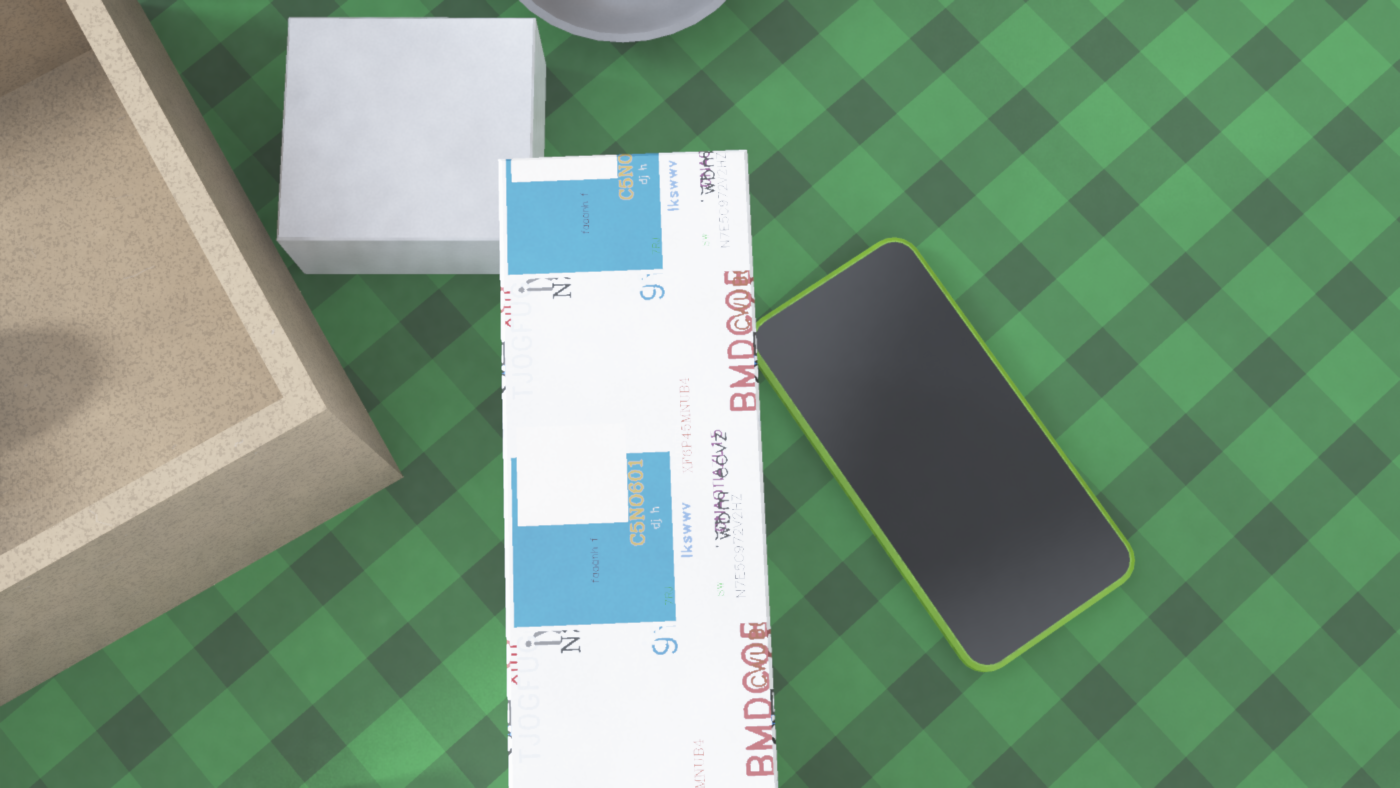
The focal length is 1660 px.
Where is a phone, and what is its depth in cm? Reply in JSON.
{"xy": [941, 454], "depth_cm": 55.9}
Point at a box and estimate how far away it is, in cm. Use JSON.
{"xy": [404, 140], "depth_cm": 54.6}
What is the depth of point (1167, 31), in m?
0.599
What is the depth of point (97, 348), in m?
0.571
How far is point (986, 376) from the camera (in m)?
0.565
